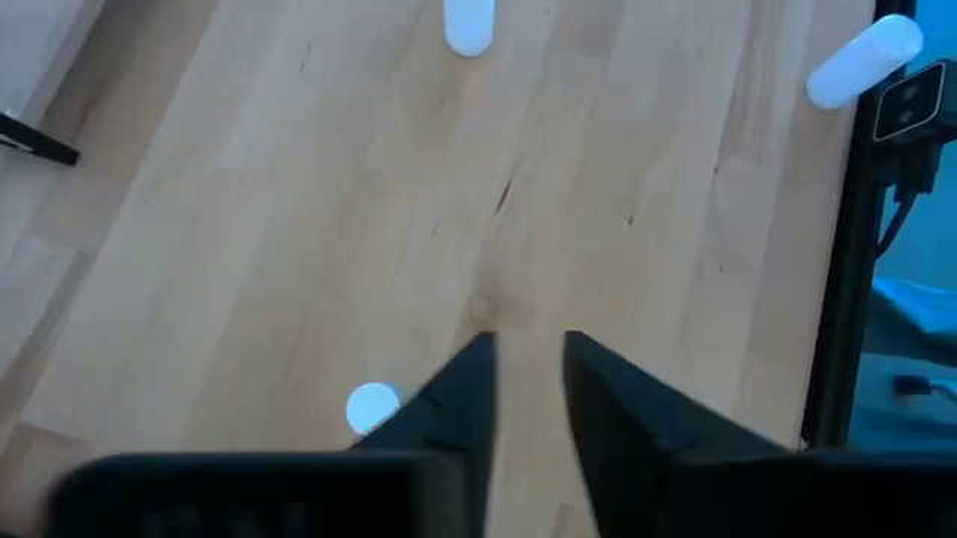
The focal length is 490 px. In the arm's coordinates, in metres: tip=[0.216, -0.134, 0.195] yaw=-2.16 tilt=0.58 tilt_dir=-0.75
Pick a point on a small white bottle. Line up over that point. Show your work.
Small white bottle: at (885, 47)
Spot straight below the gripper: (466, 375)
Gap right in the image ~ 0.259 m
Gap up in the image ~ 0.199 m
Image right, in the arm's axes = (cos(yaw), sin(yaw)) = (cos(-2.16), sin(-2.16)) = (-0.556, -0.831)
Image up, in the arm's axes = (-sin(yaw), cos(yaw)) = (0.831, -0.556)
Move = gap right * image right + gap up * image up = 0.259 * (-0.556, -0.831) + 0.199 * (0.831, -0.556) = (0.021, -0.326) m
Target = tip + move = (0.216, -0.134) + (0.021, -0.326) = (0.237, -0.460) m
Distance to move = sqrt(0.021**2 + (-0.326)**2) = 0.327 m
Already lined up (within 0.02 m)? 0.327 >= 0.02, so no
